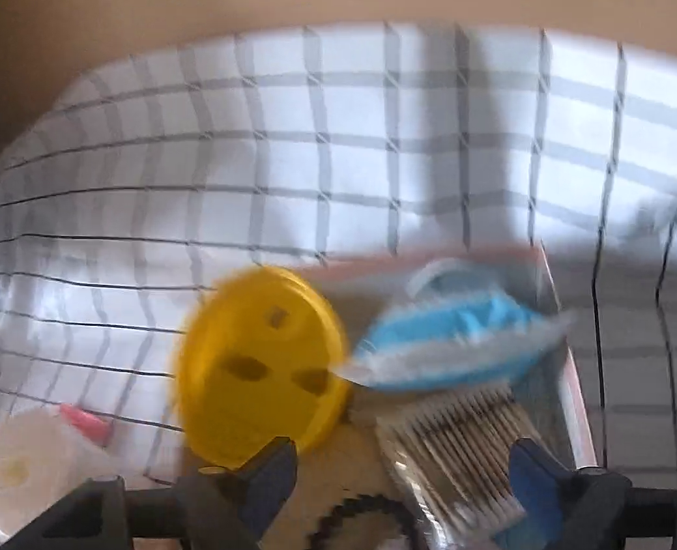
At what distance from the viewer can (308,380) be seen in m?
0.239

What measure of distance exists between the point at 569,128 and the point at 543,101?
0.021 meters

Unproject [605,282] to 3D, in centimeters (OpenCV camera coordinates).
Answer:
(16.8, 0.1, 27.8)

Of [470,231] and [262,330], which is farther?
[470,231]

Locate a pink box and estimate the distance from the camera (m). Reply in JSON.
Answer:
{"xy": [568, 388], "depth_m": 0.206}

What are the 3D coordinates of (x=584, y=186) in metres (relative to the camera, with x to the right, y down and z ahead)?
(0.138, -0.054, 0.251)

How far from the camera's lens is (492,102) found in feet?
0.851

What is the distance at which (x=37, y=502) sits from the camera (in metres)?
0.173

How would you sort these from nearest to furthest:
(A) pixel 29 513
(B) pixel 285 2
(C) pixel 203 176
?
1. (A) pixel 29 513
2. (B) pixel 285 2
3. (C) pixel 203 176

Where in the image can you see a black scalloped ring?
[360,528]

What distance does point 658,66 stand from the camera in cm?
18.4

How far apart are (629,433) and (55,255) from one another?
0.460 m

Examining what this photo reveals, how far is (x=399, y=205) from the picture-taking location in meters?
0.292

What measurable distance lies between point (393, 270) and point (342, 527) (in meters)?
0.141

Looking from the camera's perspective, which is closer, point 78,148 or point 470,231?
point 470,231

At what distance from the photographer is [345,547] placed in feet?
0.625

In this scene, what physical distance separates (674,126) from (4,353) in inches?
21.60

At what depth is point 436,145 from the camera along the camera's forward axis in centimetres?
26.9

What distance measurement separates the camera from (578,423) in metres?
0.191
